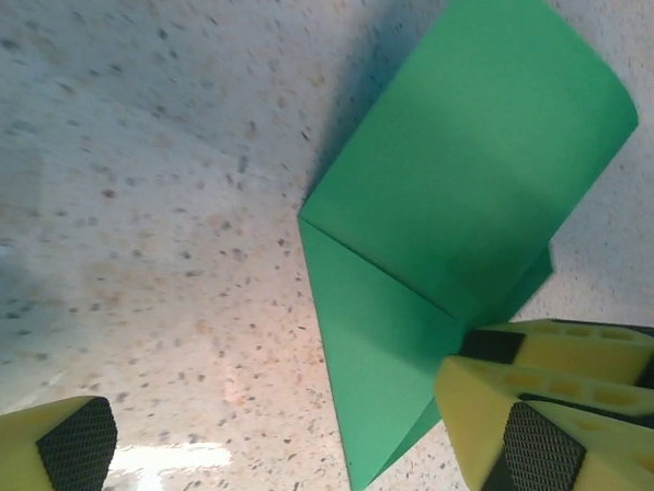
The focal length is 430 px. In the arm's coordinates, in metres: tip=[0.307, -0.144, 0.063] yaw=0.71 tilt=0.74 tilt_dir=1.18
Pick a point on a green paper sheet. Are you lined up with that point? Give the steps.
Green paper sheet: at (431, 221)
Going straight down, the gripper lands at: (202, 350)
Error right in the picture ≈ 0.080 m
Error up in the picture ≈ 0.038 m
Picture right, in the arm's axes = (cos(yaw), sin(yaw)) = (cos(0.71), sin(0.71)) = (0.758, 0.652)
Picture up, in the arm's axes = (-sin(yaw), cos(yaw)) = (-0.652, 0.758)
Move = error right × picture right + error up × picture up = 0.080 × (0.758, 0.652) + 0.038 × (-0.652, 0.758) = (0.036, 0.081) m
New position = tip + move = (0.307, -0.144) + (0.036, 0.081) = (0.343, -0.063) m
Length of the move = √(0.036² + 0.081²) = 0.089 m
Lined up (within 0.02 m)? 0.089 ≥ 0.02, so no
